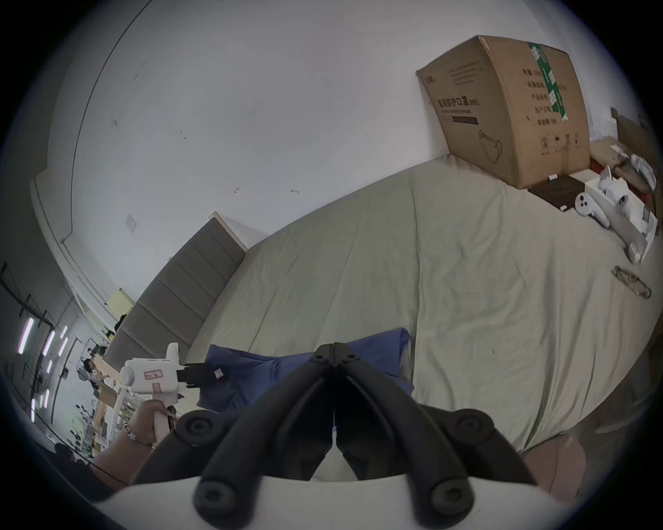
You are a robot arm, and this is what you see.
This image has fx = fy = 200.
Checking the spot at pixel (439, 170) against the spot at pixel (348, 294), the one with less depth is the spot at pixel (348, 294).
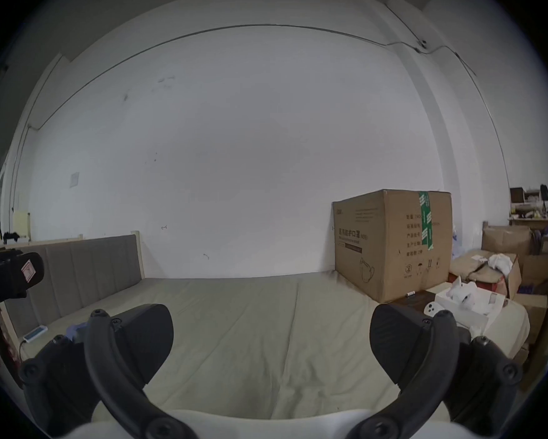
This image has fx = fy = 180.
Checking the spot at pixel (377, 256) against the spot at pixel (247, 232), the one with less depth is the spot at pixel (377, 256).
